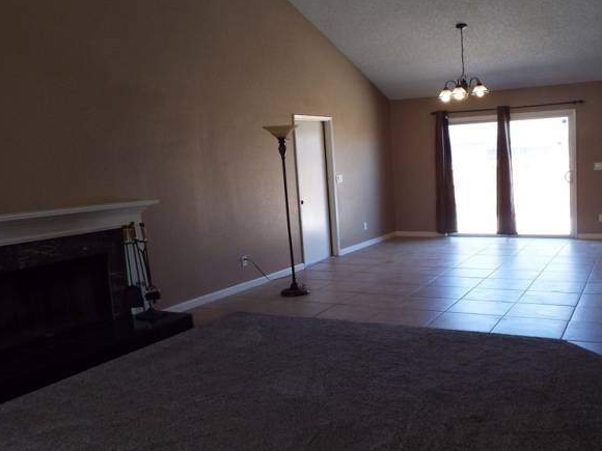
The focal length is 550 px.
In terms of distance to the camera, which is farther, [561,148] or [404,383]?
[561,148]

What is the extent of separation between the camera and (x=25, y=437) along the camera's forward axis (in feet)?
9.74

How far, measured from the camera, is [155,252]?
5.12 m

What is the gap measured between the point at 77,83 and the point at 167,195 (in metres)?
1.24

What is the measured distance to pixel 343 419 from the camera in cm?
284

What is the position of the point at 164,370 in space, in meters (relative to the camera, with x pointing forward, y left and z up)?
(3.80, 0.91, -0.98)

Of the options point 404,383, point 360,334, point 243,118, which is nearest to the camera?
point 404,383

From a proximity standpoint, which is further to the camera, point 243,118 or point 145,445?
point 243,118

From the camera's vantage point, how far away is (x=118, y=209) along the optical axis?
182 inches

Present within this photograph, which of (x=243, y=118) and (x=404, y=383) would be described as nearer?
(x=404, y=383)

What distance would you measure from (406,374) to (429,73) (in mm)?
5989

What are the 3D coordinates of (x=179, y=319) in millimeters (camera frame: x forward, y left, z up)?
(4664, 1004, -782)

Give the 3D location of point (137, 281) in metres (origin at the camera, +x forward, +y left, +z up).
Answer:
(4.90, 1.41, -0.48)

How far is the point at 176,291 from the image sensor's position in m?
5.34

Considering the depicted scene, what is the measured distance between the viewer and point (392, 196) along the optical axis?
9.82 m

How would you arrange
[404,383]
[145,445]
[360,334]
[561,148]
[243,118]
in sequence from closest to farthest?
[145,445]
[404,383]
[360,334]
[243,118]
[561,148]

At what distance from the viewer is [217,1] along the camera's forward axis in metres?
5.84

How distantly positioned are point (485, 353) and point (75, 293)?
3162mm

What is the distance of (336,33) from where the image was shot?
7.46 m

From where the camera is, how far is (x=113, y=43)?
4788 mm

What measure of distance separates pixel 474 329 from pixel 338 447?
2.01 meters

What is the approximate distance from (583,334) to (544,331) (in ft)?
0.87

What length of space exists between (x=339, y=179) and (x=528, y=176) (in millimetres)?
3219
